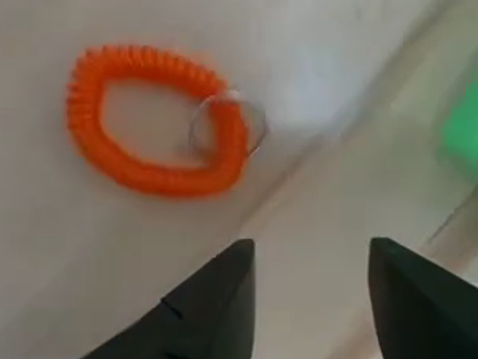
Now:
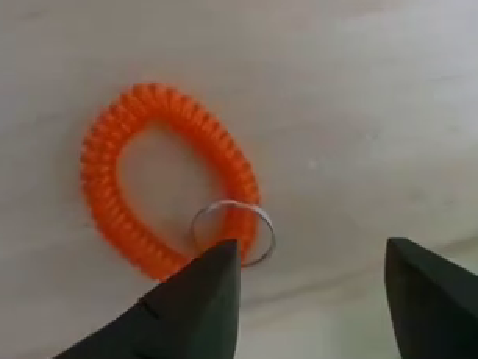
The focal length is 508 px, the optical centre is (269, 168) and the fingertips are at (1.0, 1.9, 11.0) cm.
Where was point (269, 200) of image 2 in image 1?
[245, 82]
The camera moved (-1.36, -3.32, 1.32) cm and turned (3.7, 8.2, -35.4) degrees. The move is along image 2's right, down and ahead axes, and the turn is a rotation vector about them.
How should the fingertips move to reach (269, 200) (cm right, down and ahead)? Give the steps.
Match in image 1: (245, 82)
Lens distortion: small
Without the rotation = (245, 82) rotated by (-3.7, -8.2, 35.4) degrees = (221, 93)
Shift in y = 93 − 200 = -107 px
Pixels from centre = 93 − 168 = -75 px
Depth = (focal length × move down − pixels from centre × move ahead) ÷ shift = (508 × (-3.32) − (-75) × 1.32) ÷ (-107) = (-1686.56 − (-99)) ÷ (-107) = -1587.56 ÷ (-107) = 14.8 cm
Right of the camera = (x − centre x) × depth ÷ focal length = (269 − 269) × 14.8 ÷ 508 = 0.0 cm
Down from the camera = (y − centre y) × depth ÷ focal length = (200 − 168) × 14.8 ÷ 508 = 0.9 cm
From the fingertips = (right, down, depth) − fingertips = (0.0, 0.9, 14.8) − (1.0, 1.9, 11.0) = (-1.0, -1.0, 3.8) cm
Between the fingers? no
